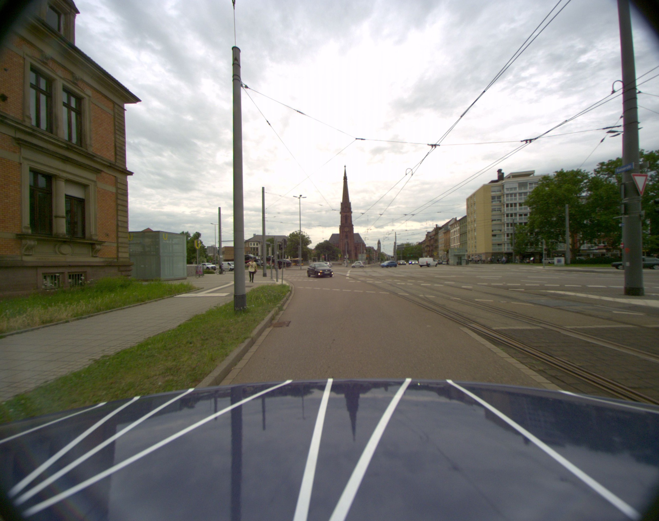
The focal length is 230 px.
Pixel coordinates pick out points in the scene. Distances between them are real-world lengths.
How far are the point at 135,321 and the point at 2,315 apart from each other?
10.2 feet

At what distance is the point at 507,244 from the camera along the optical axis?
6345cm

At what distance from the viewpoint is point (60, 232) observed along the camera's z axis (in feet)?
32.4

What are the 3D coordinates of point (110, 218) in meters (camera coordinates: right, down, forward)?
(-11.44, -2.31, 12.02)

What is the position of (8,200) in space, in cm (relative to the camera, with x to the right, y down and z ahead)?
(-1161, -225, 834)

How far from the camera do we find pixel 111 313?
22.7 feet

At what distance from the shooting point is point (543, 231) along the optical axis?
52919 millimetres

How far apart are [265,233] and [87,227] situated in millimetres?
16354

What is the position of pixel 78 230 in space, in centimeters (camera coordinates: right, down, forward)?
(-1211, -154, 1111)

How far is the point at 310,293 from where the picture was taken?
1173cm

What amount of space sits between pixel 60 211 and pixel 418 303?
49.8ft

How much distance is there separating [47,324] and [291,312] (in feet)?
19.0

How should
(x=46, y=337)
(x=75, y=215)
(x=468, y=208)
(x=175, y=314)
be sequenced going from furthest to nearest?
(x=468, y=208) → (x=75, y=215) → (x=175, y=314) → (x=46, y=337)

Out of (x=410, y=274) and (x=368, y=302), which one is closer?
(x=368, y=302)

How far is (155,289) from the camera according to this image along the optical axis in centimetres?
1081

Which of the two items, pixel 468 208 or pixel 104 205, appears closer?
pixel 104 205

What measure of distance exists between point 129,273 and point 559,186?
73484mm

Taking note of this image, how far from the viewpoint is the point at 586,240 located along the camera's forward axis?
4893 cm

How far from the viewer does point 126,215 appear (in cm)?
1290

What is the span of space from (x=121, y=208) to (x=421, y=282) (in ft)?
58.8

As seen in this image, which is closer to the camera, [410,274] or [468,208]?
[410,274]

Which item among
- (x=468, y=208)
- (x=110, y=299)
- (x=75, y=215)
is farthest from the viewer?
(x=468, y=208)

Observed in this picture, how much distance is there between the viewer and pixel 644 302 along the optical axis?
7179 millimetres
